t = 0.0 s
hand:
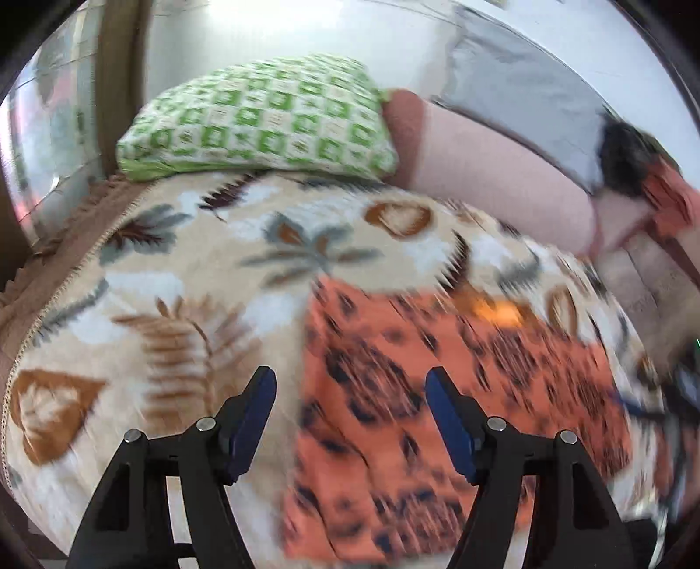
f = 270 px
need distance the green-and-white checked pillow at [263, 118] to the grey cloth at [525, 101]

27.8 inches.

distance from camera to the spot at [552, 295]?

16.9 inches.

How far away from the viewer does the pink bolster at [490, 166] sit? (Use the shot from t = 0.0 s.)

20.8 inches.

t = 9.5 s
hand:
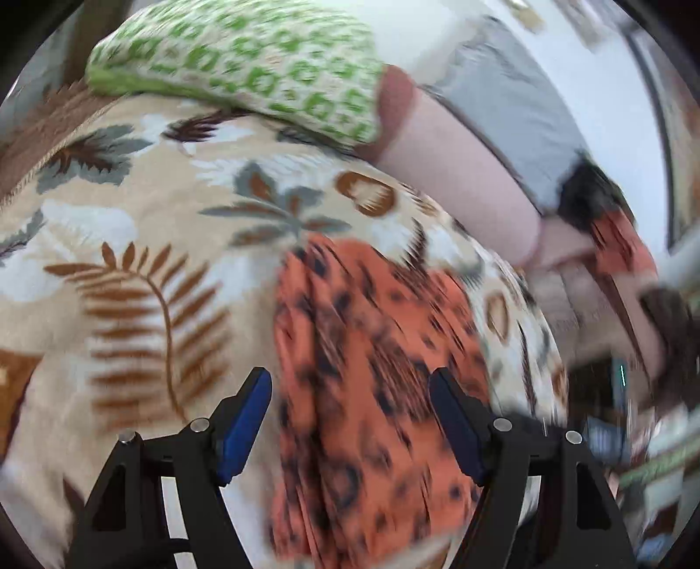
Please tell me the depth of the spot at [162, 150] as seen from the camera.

8.5 inches.

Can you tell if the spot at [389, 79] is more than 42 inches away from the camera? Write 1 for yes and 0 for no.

0

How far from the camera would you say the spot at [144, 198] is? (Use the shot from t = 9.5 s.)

7.1 inches.

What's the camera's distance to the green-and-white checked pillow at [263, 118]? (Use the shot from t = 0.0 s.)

13.7 inches.

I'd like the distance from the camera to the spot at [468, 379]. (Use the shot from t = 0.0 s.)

9.4 inches.

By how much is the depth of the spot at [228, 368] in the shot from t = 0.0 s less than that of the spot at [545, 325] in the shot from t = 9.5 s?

18.9 inches.

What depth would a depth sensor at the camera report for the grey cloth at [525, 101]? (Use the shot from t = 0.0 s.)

18.7 inches.

